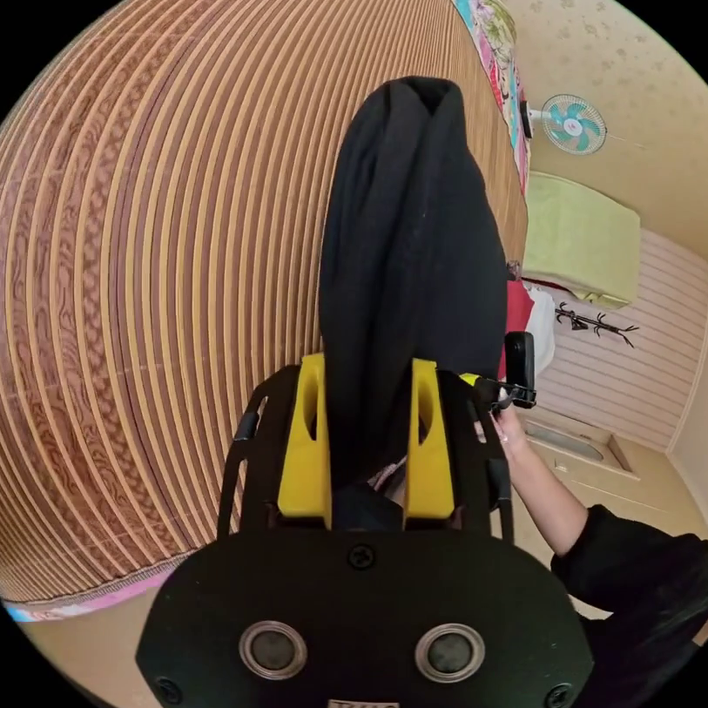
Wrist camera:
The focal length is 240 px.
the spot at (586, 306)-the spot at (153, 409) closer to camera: spot at (153, 409)
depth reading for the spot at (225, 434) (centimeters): 15.2
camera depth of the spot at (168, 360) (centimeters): 11.3
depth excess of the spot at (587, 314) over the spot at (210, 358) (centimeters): 135.0
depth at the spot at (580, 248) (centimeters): 124.3
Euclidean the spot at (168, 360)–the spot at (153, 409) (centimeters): 3.1
